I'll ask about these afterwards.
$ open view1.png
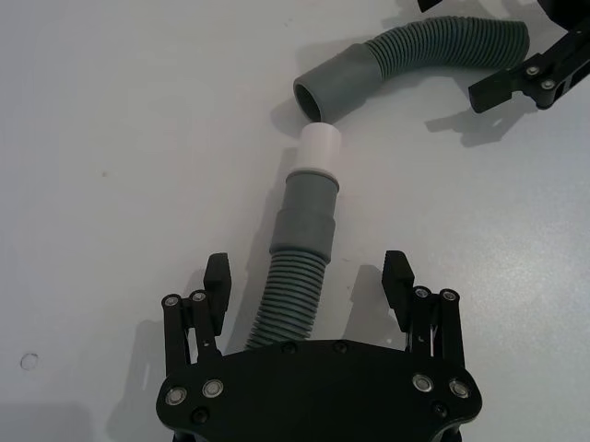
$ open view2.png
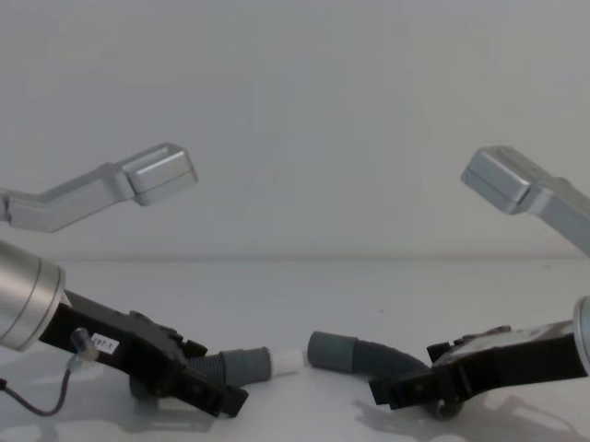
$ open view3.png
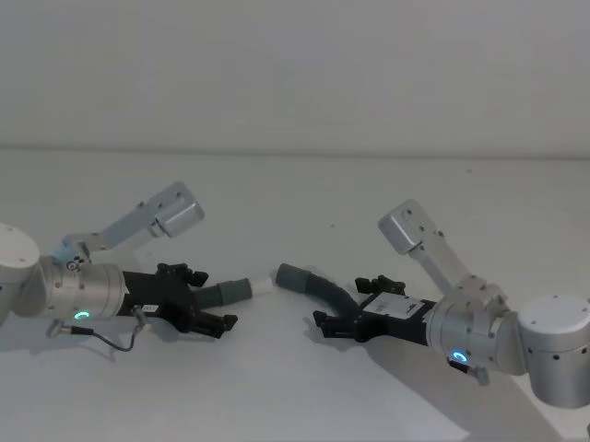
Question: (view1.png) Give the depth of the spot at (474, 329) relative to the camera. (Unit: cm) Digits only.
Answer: 15.6

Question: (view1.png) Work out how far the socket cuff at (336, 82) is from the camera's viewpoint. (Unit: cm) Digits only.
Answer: 17.9

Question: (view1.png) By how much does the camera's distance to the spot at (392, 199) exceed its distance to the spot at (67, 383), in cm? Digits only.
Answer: 3.4

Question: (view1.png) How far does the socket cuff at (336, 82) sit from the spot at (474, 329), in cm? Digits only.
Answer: 13.1

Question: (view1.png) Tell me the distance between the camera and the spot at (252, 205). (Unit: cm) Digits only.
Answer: 17.7

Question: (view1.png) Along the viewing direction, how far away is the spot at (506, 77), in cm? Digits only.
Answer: 17.0

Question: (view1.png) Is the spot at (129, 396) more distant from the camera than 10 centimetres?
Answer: Yes

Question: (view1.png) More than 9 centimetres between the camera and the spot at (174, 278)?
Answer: Yes

